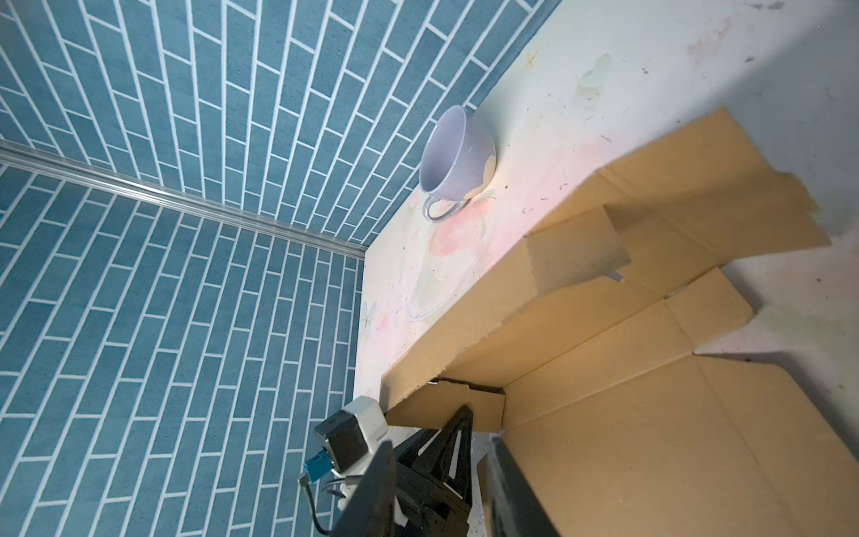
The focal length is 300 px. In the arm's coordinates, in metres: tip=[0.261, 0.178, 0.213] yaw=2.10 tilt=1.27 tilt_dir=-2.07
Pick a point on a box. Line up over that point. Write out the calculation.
Box: pixel (657, 441)
Going straight down, the gripper lands at: (708, 451)
Offset right in the picture ≈ -0.027 m
Offset up in the picture ≈ 0.007 m
Picture right, in the arm's axes = (cos(yaw), sin(yaw)) = (cos(2.10), sin(2.10)) = (-0.505, 0.863)
Picture up, in the arm's axes = (-sin(yaw), cos(yaw)) = (-0.863, -0.505)
Move = offset right · picture right + offset up · picture up = -0.027 · (-0.505, 0.863) + 0.007 · (-0.863, -0.505) = (0.008, -0.027) m
Goal = tip + move = (0.261, 0.178) + (0.008, -0.027) = (0.269, 0.151) m
Length of the move = √(0.008² + (-0.027)²) = 0.028 m
Lined up before moving (within 0.02 m)? 0.028 ≥ 0.02, so no
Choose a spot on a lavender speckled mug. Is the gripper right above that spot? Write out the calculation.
Lavender speckled mug: pixel (457, 161)
Going straight down, the gripper lands at: (708, 451)
Offset right in the picture ≈ -0.126 m
Offset up in the picture ≈ 0.308 m
Picture right, in the arm's axes = (cos(yaw), sin(yaw)) = (cos(2.10), sin(2.10)) = (-0.505, 0.863)
Picture up, in the arm's axes = (-sin(yaw), cos(yaw)) = (-0.863, -0.505)
Move = offset right · picture right + offset up · picture up = -0.126 · (-0.505, 0.863) + 0.308 · (-0.863, -0.505) = (-0.202, -0.264) m
Goal = tip + move = (0.261, 0.178) + (-0.202, -0.264) = (0.059, -0.086) m
Length of the move = √((-0.202)² + (-0.264)²) = 0.332 m
Lined up (within 0.02 m)? 0.332 ≥ 0.02, so no
